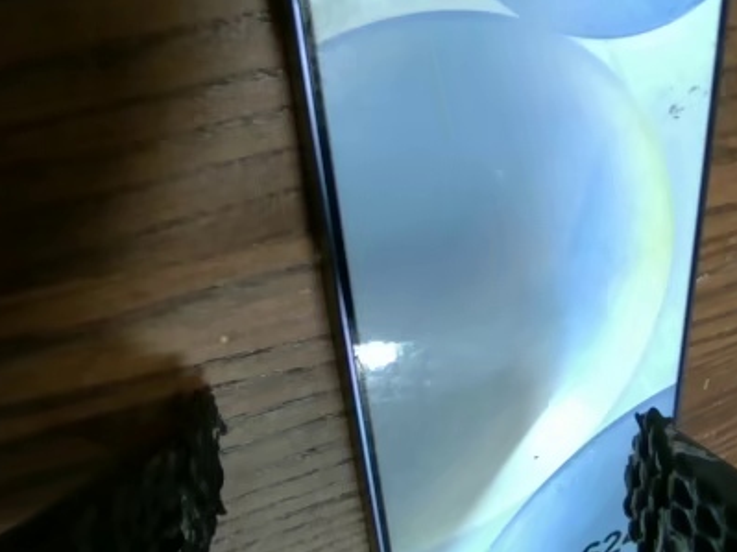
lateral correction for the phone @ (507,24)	Right
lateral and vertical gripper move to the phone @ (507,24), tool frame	Right: 0.5 inches / up: 2.4 inches
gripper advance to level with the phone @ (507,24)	0.8 inches
